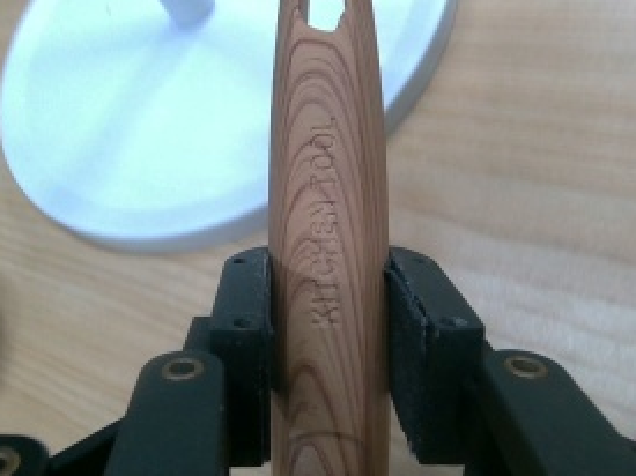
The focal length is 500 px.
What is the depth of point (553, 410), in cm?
6.3
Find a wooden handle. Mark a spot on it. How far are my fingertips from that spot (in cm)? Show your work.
Where the fingertips would meet: at (336, 304), depth ≈ 11.2 cm
Wooden handle: at (327, 232), depth ≈ 9.4 cm
Forward = object depth − fingertip depth = 9.4 − 11.2 = -1.8 cm
Right of the fingertips ≈ -0.3 cm
Down from the fingertips ≈ -1.4 cm
Distance = √(forward² + right² + down²) = √((-1.8)² + (-0.3)² + (-1.4)²) = 2.3 cm
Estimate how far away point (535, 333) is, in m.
0.138
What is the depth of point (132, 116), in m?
0.205
